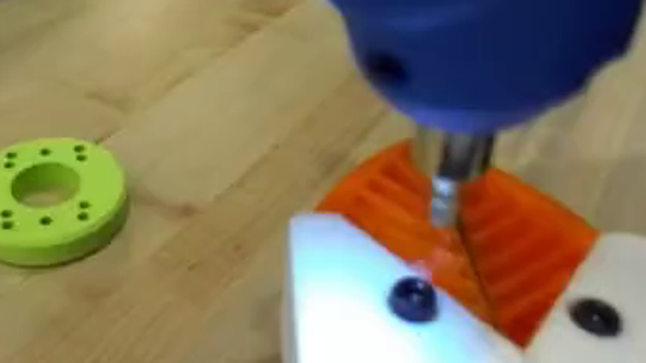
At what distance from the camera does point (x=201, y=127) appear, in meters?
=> 0.461 meters
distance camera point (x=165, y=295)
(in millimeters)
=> 354 millimeters
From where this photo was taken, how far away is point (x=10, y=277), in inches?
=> 13.7 inches
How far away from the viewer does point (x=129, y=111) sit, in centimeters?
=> 46.4 centimeters
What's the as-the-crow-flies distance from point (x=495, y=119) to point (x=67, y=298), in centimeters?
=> 30.5 centimeters
